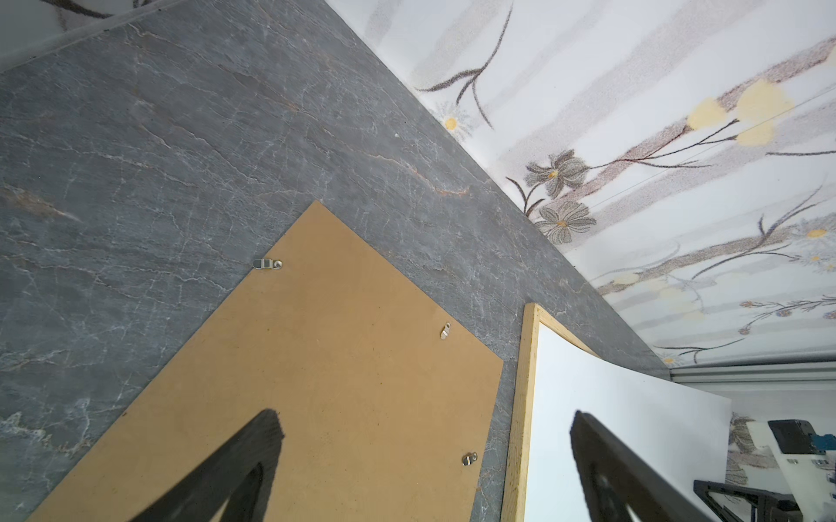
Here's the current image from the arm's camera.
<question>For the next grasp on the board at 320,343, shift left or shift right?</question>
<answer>Left</answer>
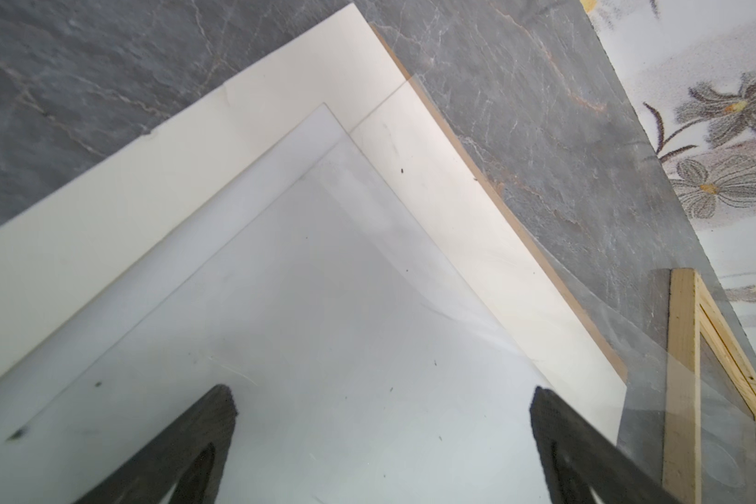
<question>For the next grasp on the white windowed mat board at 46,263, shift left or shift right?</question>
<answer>Left</answer>
